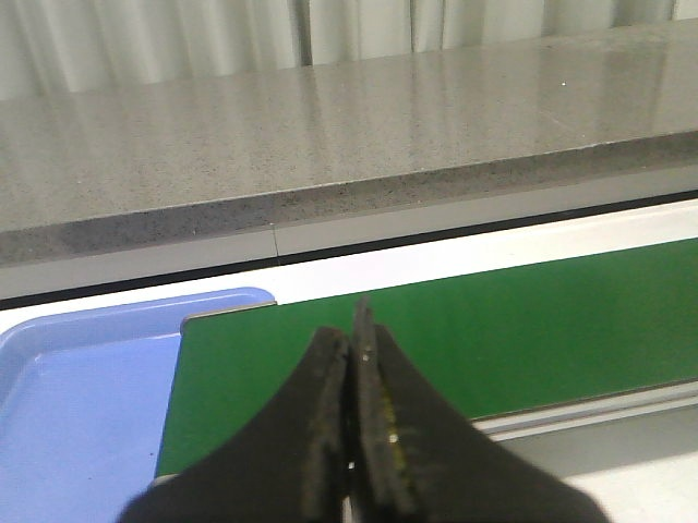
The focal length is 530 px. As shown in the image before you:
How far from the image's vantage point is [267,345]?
407 millimetres

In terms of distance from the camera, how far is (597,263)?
445mm

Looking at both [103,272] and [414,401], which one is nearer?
[414,401]

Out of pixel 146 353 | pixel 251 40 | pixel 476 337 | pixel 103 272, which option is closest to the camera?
pixel 476 337

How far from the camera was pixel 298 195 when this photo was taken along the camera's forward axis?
1.944 ft

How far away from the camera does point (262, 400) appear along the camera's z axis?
36.1 cm

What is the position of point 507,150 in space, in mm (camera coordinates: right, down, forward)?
(183, -100, 622)

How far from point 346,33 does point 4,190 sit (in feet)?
2.491

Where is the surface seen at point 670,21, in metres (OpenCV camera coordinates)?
(0.713, -0.482, 1.199)

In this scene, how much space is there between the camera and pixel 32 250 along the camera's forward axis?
576mm

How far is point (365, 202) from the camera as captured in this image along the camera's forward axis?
0.608 meters

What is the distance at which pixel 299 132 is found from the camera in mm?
766

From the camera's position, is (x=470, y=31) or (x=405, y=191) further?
(x=470, y=31)

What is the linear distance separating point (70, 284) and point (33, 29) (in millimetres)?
727

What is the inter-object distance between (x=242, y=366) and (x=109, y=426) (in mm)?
137

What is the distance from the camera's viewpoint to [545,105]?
0.757 meters

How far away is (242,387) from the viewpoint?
37.3 centimetres

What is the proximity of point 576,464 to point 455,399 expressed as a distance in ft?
0.343

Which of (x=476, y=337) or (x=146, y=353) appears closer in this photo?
(x=476, y=337)

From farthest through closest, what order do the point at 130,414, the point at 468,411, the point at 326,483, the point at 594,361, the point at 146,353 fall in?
the point at 146,353, the point at 130,414, the point at 594,361, the point at 468,411, the point at 326,483

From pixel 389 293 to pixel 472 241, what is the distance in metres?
0.223

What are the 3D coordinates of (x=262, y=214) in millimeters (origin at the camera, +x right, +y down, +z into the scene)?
(-98, -26, 597)

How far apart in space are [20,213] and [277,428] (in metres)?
0.631
